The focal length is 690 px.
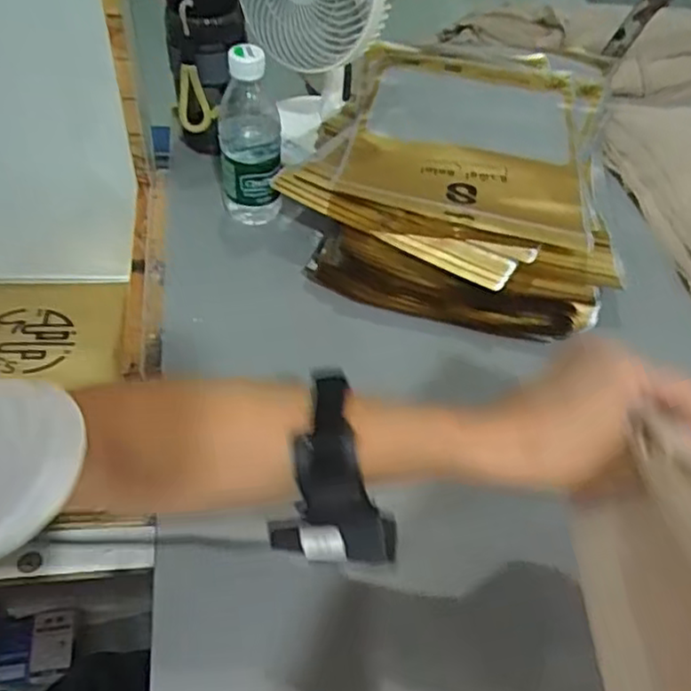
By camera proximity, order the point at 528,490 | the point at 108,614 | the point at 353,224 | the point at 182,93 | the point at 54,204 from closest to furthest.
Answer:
1. the point at 528,490
2. the point at 353,224
3. the point at 182,93
4. the point at 54,204
5. the point at 108,614

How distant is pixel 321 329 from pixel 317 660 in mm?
302

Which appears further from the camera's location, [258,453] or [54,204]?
[54,204]

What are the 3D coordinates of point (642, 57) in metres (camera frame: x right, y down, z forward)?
(0.509, -0.494, 1.183)

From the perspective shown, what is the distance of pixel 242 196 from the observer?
0.69m

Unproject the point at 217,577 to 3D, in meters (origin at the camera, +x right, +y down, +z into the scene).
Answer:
(-0.088, 0.159, 0.472)

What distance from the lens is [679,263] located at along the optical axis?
2.355 ft

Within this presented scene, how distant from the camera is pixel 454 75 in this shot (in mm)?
857

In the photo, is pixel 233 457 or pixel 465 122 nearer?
pixel 233 457

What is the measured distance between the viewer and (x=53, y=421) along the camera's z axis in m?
0.34

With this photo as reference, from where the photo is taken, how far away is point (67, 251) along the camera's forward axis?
864 mm

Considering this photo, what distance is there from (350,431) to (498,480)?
86 millimetres

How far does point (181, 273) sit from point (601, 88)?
0.55 meters

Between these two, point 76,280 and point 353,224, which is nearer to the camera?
point 353,224

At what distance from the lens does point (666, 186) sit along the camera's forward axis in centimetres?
78.2

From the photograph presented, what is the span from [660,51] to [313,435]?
3.738ft

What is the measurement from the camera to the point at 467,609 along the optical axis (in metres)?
0.48

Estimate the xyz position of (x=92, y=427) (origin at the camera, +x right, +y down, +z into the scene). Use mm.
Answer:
(-138, 45, 378)

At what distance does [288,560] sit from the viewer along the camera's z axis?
1.578 ft

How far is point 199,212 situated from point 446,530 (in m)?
0.43

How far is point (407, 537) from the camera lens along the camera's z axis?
1.657ft

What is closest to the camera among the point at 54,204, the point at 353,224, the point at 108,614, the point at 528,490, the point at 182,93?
the point at 528,490

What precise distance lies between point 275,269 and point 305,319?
6.5cm
